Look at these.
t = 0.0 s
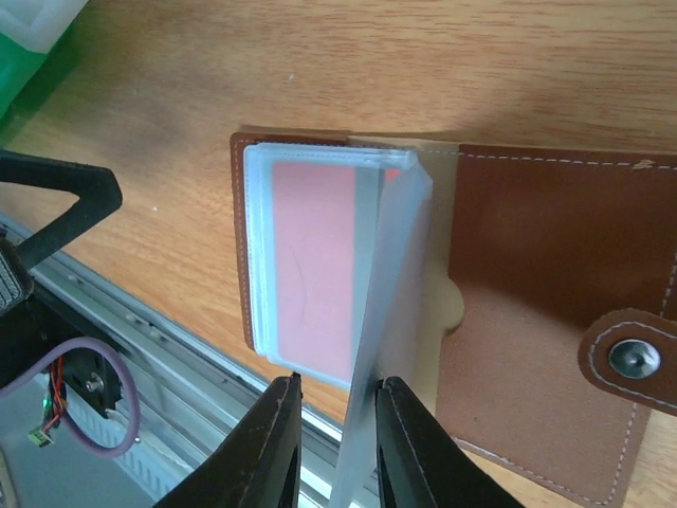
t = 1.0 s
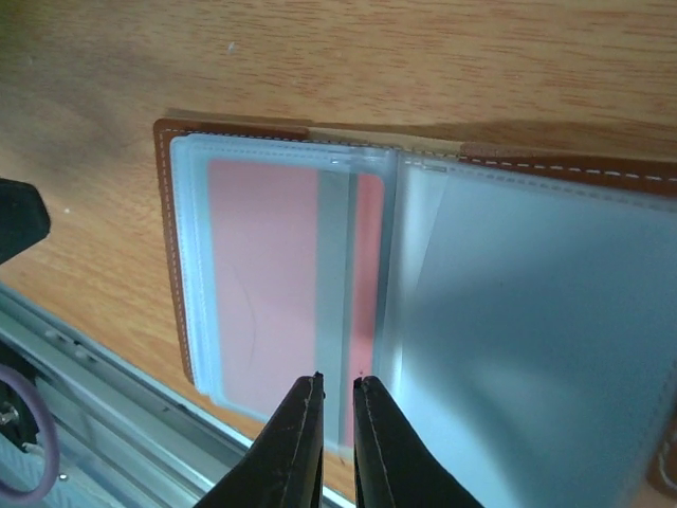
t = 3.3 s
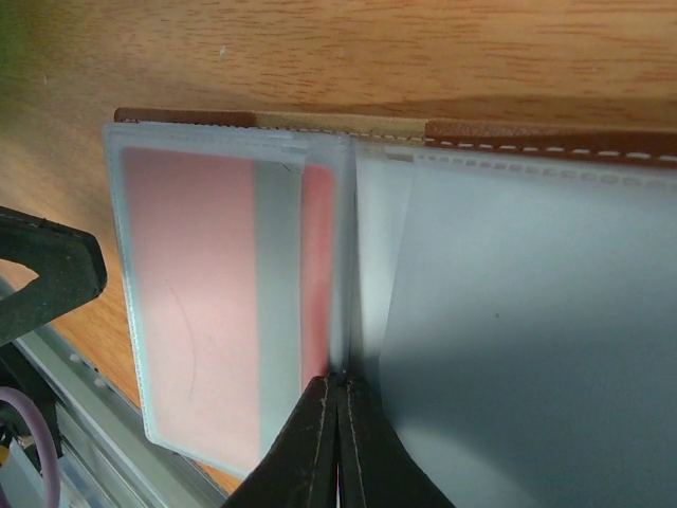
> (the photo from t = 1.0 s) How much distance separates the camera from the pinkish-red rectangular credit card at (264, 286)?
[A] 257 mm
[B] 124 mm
[B] 124 mm
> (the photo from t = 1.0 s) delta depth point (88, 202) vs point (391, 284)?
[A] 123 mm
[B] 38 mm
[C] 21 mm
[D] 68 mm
[D] 68 mm
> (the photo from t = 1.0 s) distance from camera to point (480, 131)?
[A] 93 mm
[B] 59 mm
[A] 93 mm
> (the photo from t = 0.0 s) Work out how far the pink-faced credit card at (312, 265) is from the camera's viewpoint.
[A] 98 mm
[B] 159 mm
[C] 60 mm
[B] 159 mm
